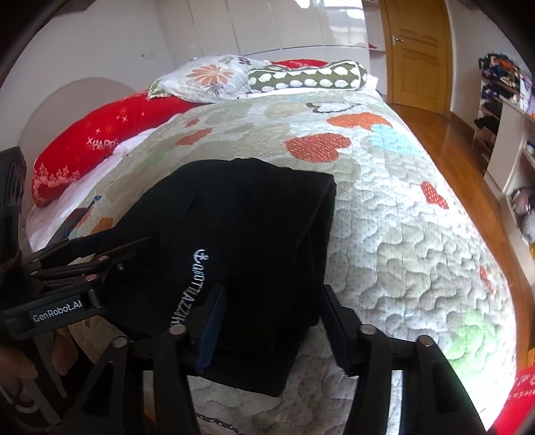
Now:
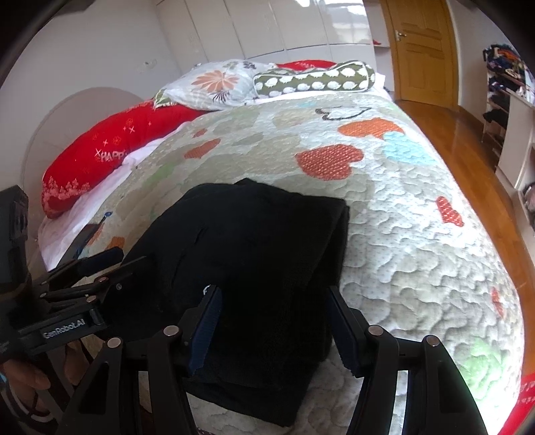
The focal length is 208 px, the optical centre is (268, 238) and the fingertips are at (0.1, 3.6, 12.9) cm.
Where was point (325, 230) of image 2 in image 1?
[314, 201]
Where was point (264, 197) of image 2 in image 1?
[255, 167]
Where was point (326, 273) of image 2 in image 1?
[315, 243]
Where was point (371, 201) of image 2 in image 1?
[357, 181]
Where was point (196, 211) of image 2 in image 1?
[187, 180]
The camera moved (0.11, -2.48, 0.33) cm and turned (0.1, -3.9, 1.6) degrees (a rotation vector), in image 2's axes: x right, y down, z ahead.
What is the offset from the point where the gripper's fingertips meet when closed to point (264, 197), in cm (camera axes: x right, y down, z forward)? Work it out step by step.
In image 1: (255, 167)
Lens distortion: small
Corrected for the turn = (255, 167) rotated by (-0.1, 3.9, -1.6) degrees = (267, 168)
Disparity in y = 168 - 197 = -29 px
Pixels from centre = 168 - 238 = -70 px
Depth = (focal length · move down - pixels from centre · move ahead) / disparity = (208 · (-2.48) - (-70) · 0.33) / (-29) = (-515.84 - (-23.1)) / (-29) = -492.74 / (-29) = 17.0 cm
Right of the camera = (x - centre x) · depth / focal length = (264 - 268) · 17.0 / 208 = -0.3 cm
Down from the camera = (y - centre y) · depth / focal length = (197 - 238) · 17.0 / 208 = -3.4 cm
From the fingertips = (right, down, depth) - fingertips = (-0.3, -3.4, 17.0) - (0.1, 3.6, 12.9) = (-0.4, -7.0, 4.1) cm
Between the fingers? no
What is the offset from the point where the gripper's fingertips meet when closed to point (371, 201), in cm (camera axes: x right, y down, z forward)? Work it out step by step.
In image 1: (357, 181)
Lens distortion: too large to triangulate
Estimated depth ≈ 19.0 cm
Right of the camera ≈ 10.4 cm
Down from the camera ≈ -3.7 cm
From the fingertips = (right, down, depth) - fingertips = (10.4, -3.7, 19.0) - (0.1, 3.6, 12.9) = (10.3, -7.3, 6.1) cm
Between the fingers? no
